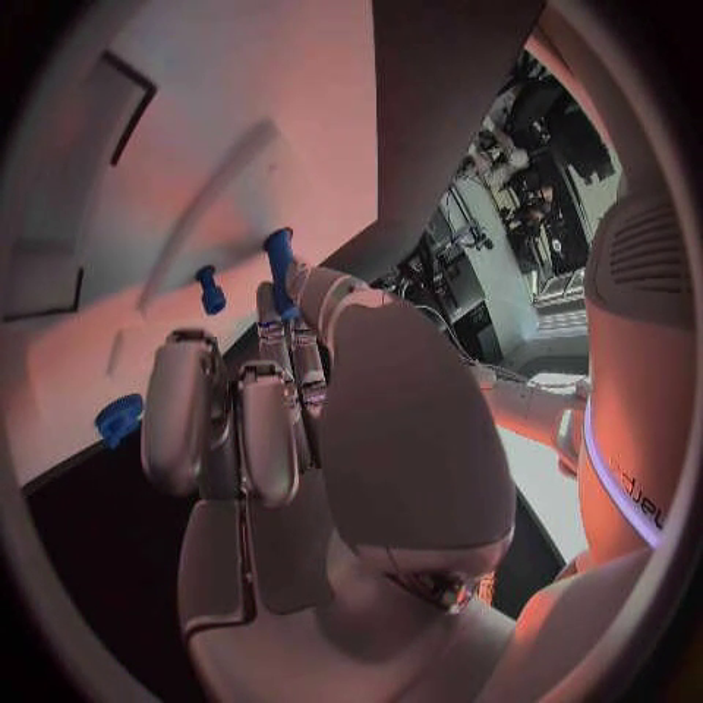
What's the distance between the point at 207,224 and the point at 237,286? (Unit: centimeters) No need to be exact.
About 7 centimetres

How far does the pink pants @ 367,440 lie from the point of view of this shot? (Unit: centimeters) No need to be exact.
Can't see any pink pants

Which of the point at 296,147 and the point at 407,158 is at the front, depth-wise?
The point at 296,147

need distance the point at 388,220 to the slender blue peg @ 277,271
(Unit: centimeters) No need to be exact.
About 18 centimetres

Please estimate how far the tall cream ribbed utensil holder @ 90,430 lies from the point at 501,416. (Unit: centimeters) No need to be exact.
Not in view

